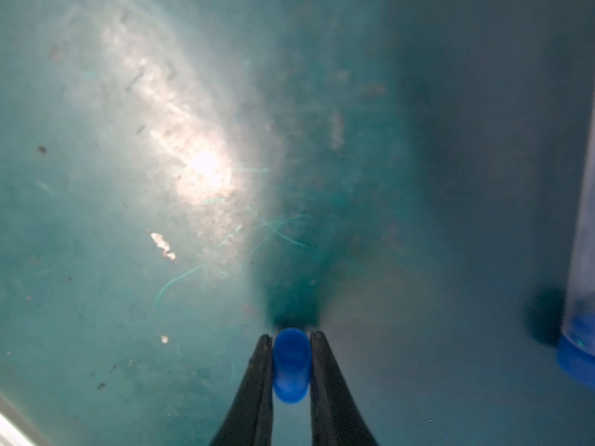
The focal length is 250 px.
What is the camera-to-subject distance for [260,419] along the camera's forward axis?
7.7cm

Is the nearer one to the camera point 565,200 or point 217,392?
point 565,200

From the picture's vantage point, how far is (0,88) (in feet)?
0.236

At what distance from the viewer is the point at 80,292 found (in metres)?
0.099

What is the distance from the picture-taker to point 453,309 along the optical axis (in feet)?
0.321

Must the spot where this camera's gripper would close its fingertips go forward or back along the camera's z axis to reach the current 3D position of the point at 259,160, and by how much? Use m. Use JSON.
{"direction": "back", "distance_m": 0.019}

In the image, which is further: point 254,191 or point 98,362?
point 98,362

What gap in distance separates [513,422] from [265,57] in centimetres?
16.9

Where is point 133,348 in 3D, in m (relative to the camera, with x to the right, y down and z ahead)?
(-0.072, 0.051, 0.109)

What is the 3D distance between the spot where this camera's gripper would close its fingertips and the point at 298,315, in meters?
0.013

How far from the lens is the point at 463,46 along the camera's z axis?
67mm

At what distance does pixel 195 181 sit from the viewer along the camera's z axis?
0.082 metres

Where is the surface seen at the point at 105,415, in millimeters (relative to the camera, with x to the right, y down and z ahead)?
(-96, 89, 126)

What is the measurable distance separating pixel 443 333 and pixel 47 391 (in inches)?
7.22

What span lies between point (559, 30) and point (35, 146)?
0.158 m

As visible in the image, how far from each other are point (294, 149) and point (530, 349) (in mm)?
116

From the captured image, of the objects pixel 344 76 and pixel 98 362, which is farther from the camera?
pixel 98 362

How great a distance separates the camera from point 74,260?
3.69 inches

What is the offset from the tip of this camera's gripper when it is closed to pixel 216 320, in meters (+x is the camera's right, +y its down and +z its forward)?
(-0.029, -0.008, 0.005)

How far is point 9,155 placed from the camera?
8.0 centimetres

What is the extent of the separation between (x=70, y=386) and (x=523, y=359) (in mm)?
200

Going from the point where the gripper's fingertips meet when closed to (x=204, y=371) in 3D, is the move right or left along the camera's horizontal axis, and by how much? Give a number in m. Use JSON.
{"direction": "left", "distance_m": 0.038}

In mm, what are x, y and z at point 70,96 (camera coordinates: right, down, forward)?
(-71, -37, 72)

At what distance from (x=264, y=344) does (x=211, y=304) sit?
0.025m

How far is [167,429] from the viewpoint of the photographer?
0.128m
